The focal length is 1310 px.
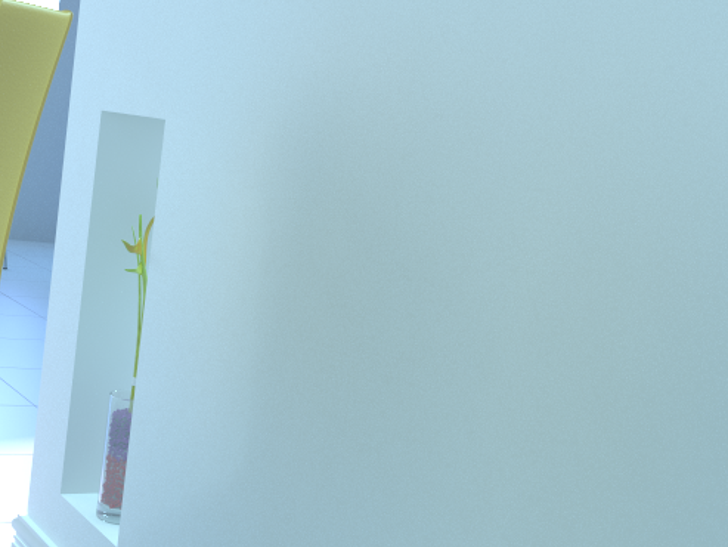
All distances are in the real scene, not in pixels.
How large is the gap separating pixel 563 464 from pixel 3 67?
0.56 m

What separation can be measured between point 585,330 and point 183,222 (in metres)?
0.68

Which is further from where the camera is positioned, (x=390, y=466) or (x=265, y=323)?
(x=265, y=323)

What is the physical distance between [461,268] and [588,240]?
0.14 m

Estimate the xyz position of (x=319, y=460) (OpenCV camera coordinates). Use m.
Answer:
(-0.04, 0.16, 1.12)

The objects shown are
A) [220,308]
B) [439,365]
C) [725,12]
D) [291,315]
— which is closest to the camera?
[725,12]

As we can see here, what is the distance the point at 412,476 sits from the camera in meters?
1.00

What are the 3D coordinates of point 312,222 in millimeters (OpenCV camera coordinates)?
(-45, -45, 1165)

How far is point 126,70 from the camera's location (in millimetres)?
1598

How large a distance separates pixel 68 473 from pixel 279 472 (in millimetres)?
611

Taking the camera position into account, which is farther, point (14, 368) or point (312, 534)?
point (14, 368)

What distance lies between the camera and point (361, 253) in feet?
3.57

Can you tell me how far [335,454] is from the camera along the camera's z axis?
1101 mm

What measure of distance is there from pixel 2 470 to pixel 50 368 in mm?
559

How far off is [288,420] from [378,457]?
0.16 m

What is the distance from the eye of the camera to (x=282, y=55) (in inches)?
48.8

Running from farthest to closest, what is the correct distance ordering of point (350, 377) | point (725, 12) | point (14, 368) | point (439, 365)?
1. point (14, 368)
2. point (350, 377)
3. point (439, 365)
4. point (725, 12)

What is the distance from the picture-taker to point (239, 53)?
4.33 ft

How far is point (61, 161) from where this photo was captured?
6.09 meters

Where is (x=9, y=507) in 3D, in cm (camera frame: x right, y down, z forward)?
(-54, 36, 206)

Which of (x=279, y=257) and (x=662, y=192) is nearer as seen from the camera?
(x=662, y=192)

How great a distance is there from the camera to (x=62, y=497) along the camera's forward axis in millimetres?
1702

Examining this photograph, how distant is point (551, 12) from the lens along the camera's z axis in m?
0.89
